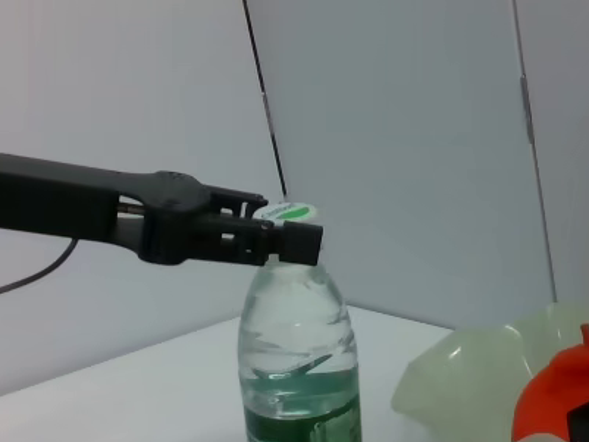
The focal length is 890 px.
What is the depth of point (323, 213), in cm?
91.8
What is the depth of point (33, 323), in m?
0.85
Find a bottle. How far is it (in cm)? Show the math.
Pixel: (300, 385)
Endpoints: (244, 410), (359, 400)
Size in the image = √((359 - 244)² + (410 - 400)²) = 115 px
True size ≈ 5.7 cm
Depth = focal length · true size / size in the image = 890 · 5.7 / 115 = 44.1 cm
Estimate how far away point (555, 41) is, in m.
0.59
